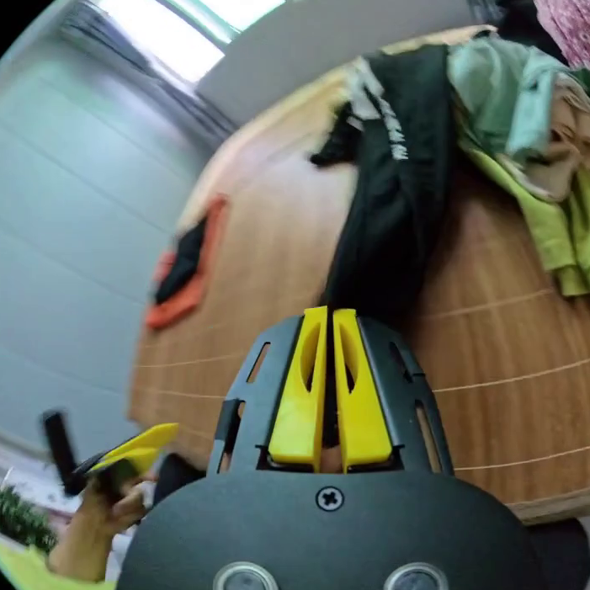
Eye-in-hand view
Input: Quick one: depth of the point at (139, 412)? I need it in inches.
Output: 24.3 in.
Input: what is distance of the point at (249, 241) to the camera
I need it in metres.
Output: 0.536 m.
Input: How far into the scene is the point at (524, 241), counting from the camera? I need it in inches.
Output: 6.5 in.
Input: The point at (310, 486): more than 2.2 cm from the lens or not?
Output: Yes.
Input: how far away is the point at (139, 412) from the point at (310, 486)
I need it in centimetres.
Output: 83.8 cm.
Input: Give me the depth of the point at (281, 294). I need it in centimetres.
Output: 37.4 cm.
